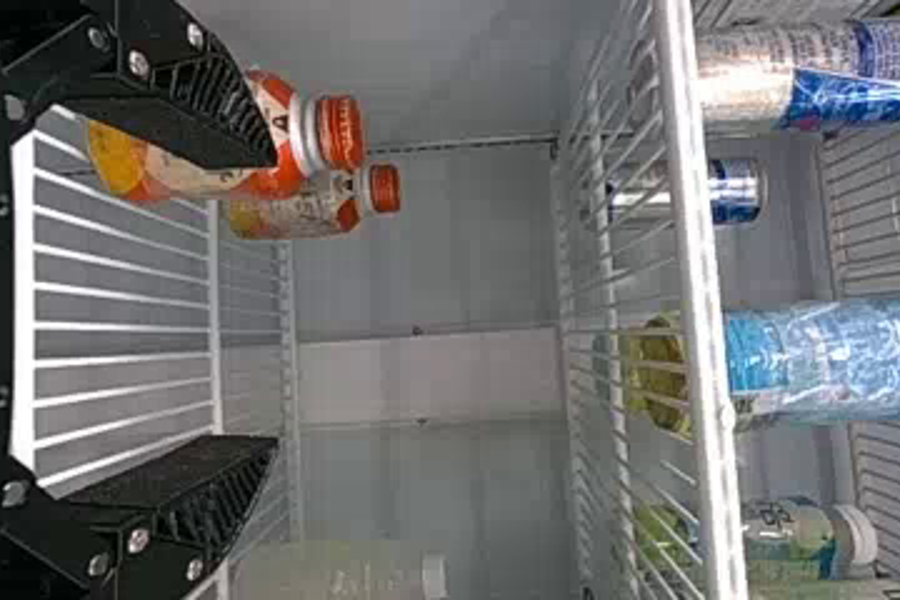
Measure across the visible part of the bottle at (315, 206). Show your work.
Physical span ≈ 12.5 cm
Edges: (231, 223), (397, 190)
Apparent span = √((397 - 231)² + (223 - 190)²) = 169 px
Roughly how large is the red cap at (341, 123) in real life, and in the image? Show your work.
Physical span ≈ 3.6 cm
Edges: (341, 96), (341, 168)
Apparent span = 168 - 96 = 72 px
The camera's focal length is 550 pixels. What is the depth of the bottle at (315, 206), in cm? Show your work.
Depth = focal length × physical span / apparent span = 550 × 12.5 / 169 = 40.7 cm
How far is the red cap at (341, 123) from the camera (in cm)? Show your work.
Depth = focal length × physical span / apparent span = 550 × 3.6 / 72 = 27.5 cm
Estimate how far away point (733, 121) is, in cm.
27.1
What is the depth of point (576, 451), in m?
0.527
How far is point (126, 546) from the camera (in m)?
0.111
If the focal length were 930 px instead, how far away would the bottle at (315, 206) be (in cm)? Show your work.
Depth = focal length × physical span / apparent span = 930 × 12.5 / 169 = 68.8 cm
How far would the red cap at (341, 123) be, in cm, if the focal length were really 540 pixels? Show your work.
Depth = focal length × physical span / apparent span = 540 × 3.6 / 72 = 27.0 cm
